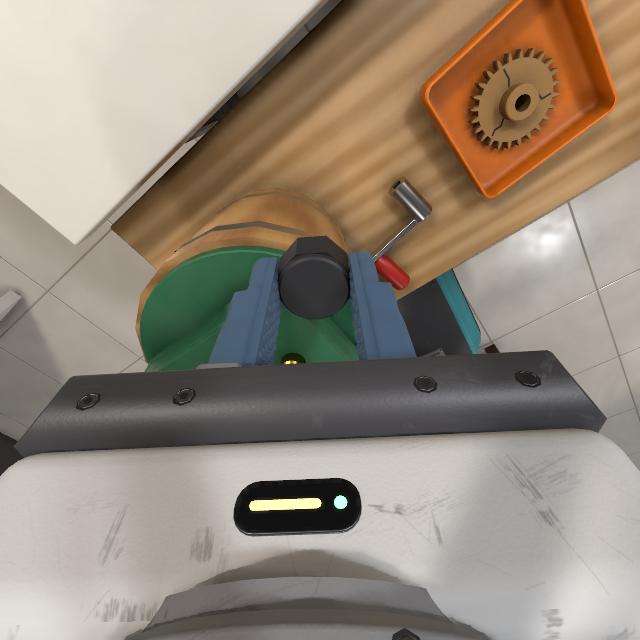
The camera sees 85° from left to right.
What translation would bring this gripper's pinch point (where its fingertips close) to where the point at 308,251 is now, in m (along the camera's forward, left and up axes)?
(-0.019, 0.002, 0.007)

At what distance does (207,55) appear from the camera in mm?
254

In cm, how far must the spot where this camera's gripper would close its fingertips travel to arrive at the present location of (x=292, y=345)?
6.8

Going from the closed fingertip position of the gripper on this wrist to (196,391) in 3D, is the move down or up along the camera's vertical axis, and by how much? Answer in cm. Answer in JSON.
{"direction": "down", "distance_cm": 3.7}

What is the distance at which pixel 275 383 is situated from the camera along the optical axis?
7.4 centimetres

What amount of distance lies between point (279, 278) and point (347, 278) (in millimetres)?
29

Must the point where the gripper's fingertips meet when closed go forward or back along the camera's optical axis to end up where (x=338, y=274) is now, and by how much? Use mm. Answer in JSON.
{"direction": "back", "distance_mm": 19}

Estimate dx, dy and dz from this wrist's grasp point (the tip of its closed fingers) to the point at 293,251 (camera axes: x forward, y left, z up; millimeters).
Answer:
(-14, 9, 8)

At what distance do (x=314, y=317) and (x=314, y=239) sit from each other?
3.5 centimetres

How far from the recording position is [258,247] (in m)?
0.220

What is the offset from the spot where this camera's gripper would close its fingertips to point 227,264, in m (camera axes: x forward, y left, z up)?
(0.058, 0.056, 0.014)

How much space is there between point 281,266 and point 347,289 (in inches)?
1.19

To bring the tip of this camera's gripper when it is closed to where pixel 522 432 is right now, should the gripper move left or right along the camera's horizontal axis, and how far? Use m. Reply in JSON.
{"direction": "right", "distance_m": 0.038}

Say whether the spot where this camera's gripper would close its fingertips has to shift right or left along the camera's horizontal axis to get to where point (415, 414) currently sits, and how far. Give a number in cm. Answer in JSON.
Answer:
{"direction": "right", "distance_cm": 2.0}

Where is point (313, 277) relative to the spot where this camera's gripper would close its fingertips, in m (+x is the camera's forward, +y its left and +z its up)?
(-0.018, 0.000, -0.004)

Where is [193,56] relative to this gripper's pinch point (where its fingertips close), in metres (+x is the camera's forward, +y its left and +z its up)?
(0.092, 0.090, 0.172)

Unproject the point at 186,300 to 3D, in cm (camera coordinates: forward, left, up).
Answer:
(23.5, 9.1, 1.3)

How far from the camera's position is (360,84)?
0.314 m

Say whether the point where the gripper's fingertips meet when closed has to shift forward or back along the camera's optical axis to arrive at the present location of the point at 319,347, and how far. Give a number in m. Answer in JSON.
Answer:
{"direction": "forward", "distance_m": 0.056}

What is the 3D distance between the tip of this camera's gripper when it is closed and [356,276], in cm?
3.1
